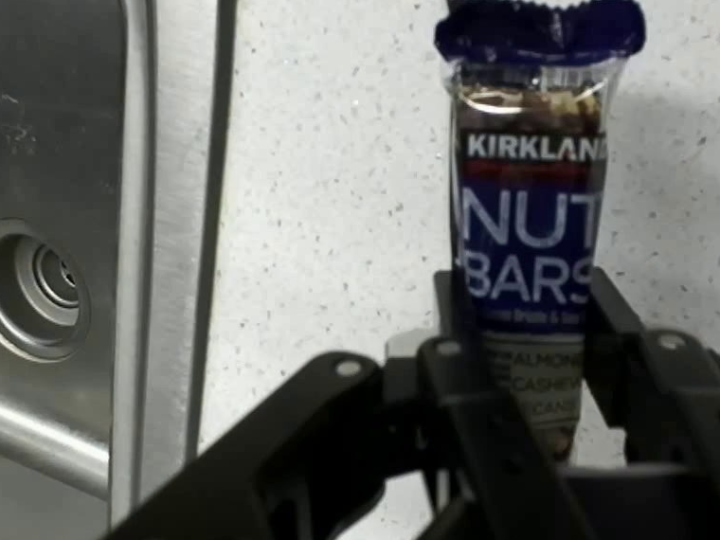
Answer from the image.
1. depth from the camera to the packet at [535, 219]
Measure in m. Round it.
0.15 metres.
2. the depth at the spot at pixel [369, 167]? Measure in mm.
250 millimetres.
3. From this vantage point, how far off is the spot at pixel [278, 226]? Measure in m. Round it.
0.27 metres.
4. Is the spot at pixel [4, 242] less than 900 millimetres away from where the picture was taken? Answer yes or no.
Yes.
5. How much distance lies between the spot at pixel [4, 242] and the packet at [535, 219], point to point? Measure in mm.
473 millimetres.
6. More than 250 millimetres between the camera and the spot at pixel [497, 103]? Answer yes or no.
No.
